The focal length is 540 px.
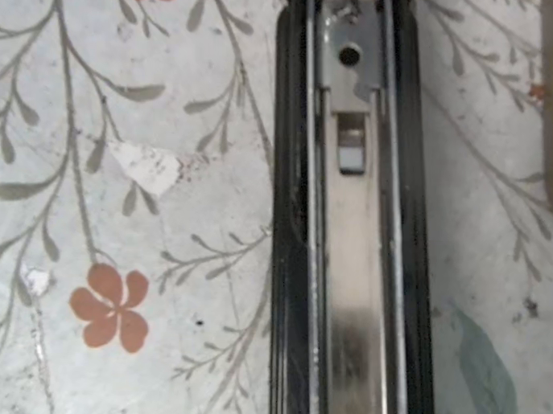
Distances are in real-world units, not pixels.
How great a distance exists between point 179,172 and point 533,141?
0.082 metres

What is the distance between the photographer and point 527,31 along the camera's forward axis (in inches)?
4.95

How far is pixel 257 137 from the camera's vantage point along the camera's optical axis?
0.427ft

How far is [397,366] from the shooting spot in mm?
88

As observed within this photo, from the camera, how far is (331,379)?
0.090 metres

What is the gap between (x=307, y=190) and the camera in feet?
0.324

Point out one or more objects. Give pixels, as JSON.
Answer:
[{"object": "black stapler", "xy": [356, 216]}]

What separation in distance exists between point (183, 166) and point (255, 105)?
21 millimetres

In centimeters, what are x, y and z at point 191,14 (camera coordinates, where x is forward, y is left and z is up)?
(13.8, 1.8, 4.1)

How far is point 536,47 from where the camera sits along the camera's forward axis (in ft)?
0.410

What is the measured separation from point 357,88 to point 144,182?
0.183 ft

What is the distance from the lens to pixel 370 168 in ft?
0.320

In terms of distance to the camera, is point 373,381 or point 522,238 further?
point 522,238

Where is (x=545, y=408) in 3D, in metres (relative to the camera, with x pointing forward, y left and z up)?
(0.109, -0.060, -0.042)

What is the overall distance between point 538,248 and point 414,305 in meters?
0.044

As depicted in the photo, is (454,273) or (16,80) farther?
(16,80)

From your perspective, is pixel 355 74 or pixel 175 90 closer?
pixel 355 74

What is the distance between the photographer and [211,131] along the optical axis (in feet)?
0.433
